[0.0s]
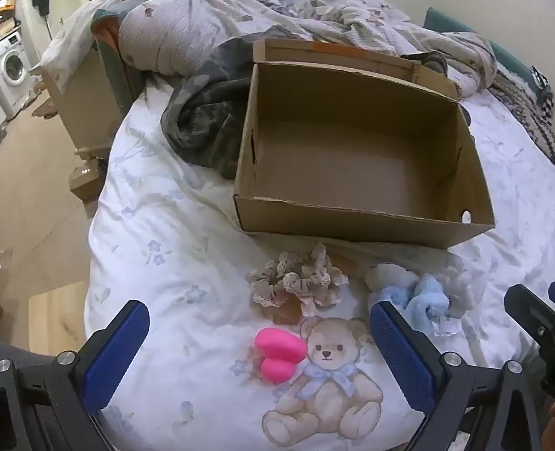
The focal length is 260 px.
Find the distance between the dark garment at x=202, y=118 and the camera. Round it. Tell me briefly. Maybe 34cm.
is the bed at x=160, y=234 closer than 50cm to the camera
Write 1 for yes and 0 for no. 1
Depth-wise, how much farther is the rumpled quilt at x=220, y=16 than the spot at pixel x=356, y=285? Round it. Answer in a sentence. I'd say 21cm.
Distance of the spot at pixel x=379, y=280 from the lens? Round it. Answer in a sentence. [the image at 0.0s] That's 24cm.
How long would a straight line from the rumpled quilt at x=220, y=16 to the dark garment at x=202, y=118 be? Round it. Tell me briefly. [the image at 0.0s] ~38cm
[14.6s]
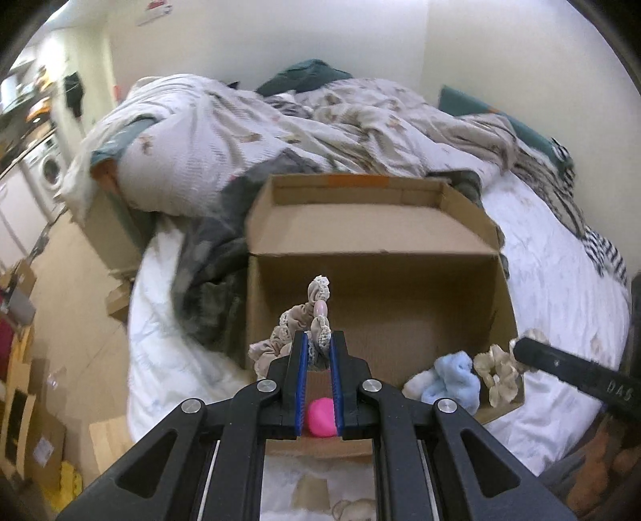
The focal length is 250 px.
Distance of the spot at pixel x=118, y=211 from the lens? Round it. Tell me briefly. Looks like 38cm.
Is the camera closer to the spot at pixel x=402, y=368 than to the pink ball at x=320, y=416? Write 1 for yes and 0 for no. 0
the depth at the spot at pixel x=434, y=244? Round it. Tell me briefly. Around 25cm.
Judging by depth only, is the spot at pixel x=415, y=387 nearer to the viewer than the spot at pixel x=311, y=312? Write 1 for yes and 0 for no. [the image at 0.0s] 1
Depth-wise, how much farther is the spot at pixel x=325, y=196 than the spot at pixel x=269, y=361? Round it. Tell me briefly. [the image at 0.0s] About 13cm further away.
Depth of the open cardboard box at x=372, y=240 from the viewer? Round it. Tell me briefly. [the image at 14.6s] Roughly 26cm.
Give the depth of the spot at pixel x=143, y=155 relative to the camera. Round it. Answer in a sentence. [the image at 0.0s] That's 36cm.
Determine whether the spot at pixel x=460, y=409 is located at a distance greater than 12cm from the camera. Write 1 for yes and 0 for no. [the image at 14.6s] 0
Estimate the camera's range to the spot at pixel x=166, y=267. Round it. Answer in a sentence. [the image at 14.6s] The depth is 39cm.
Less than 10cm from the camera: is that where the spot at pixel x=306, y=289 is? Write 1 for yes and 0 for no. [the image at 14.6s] 0
